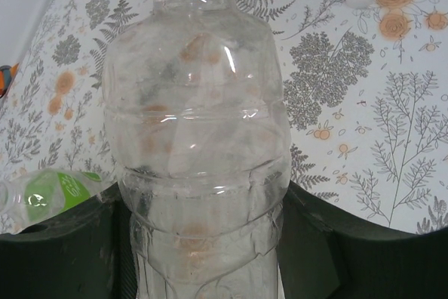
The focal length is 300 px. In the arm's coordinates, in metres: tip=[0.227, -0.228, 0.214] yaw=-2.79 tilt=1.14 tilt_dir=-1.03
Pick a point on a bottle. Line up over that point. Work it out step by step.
Bottle: pixel (197, 124)
Where the gripper would land: (278, 192)
Error right in the image ~ 0.027 m (measured parallel to the ground, though from here the point appears left of the landing spot)
Error up in the image ~ 0.004 m
Image right, in the arm's axes = (cos(yaw), sin(yaw)) = (cos(-2.79), sin(-2.79)) = (-0.939, -0.344)
Image up, in the arm's axes = (-sin(yaw), cos(yaw)) = (0.344, -0.939)
Move = error right * image right + error up * image up = 0.027 * (-0.939, -0.344) + 0.004 * (0.344, -0.939) = (-0.024, -0.013) m
Goal = tip + move = (0.227, -0.228) + (-0.024, -0.013) = (0.203, -0.241) m
Distance to move = sqrt((-0.024)**2 + (-0.013)**2) = 0.027 m
Lined up already (within 0.02 m)? 0.027 >= 0.02, so no
